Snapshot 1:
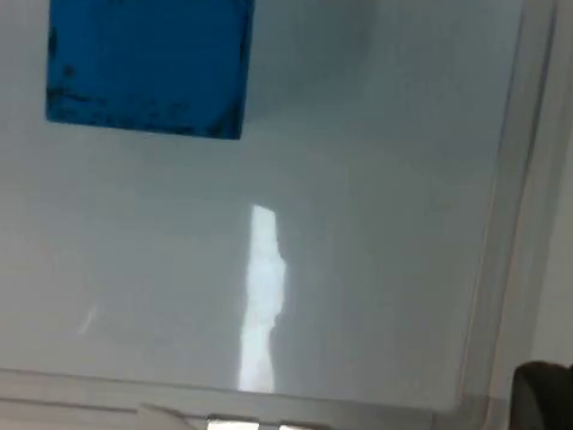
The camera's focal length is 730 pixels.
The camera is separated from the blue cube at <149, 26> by 18 centimetres.
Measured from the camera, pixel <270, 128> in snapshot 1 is 24 centimetres away.
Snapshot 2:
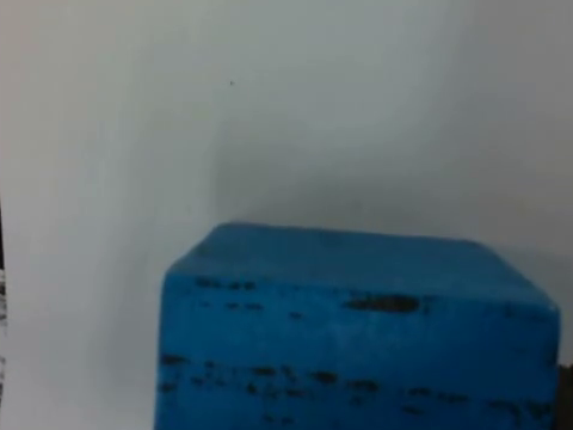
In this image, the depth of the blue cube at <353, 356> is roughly 9 centimetres.
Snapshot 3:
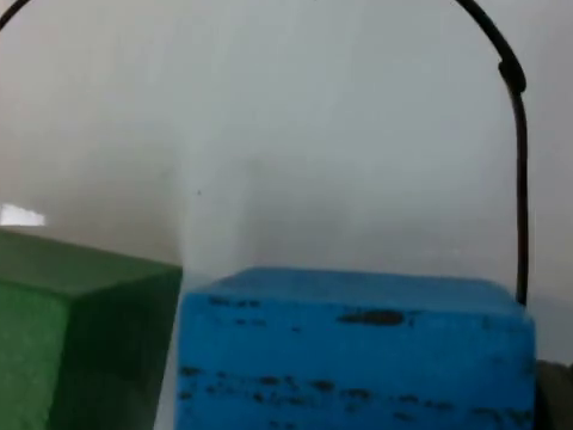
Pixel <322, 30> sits 16 centimetres from the camera.
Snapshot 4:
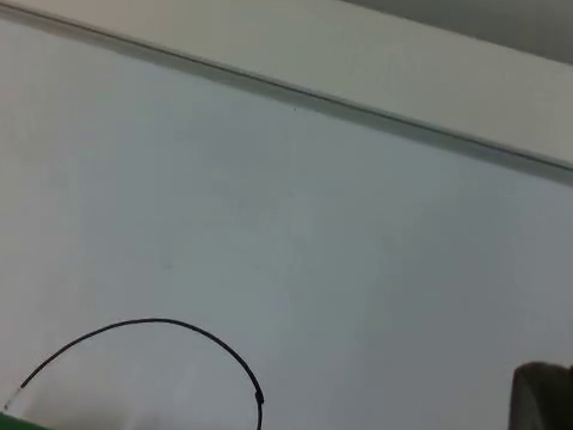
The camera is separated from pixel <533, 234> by 44 centimetres.
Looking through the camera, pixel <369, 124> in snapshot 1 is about 24 centimetres away.
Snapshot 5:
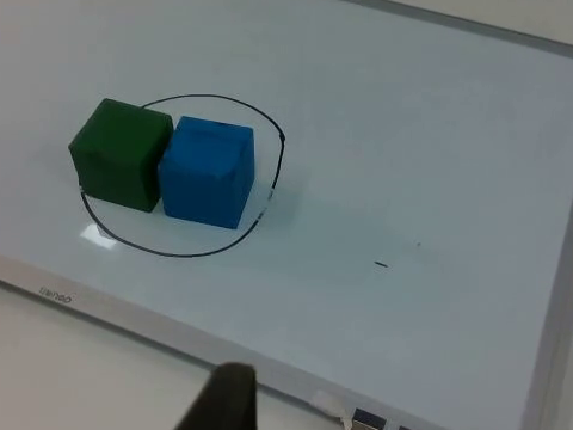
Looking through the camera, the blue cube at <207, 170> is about 45 centimetres away.
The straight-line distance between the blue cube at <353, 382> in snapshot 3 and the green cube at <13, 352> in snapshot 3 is 5 centimetres.
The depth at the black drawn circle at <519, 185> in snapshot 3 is 15 centimetres.
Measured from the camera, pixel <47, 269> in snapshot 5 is 47 centimetres away.
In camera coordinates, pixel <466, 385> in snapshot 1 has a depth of 25 centimetres.
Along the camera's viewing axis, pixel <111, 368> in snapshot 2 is 15 centimetres out.
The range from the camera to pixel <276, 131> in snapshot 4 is 48 centimetres.
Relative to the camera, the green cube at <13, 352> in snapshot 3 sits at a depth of 11 centimetres.
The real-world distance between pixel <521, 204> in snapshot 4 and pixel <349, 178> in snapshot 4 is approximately 11 centimetres.
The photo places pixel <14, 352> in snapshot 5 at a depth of 43 centimetres.
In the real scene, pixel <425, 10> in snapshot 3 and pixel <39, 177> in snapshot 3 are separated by 10 centimetres, point to point.
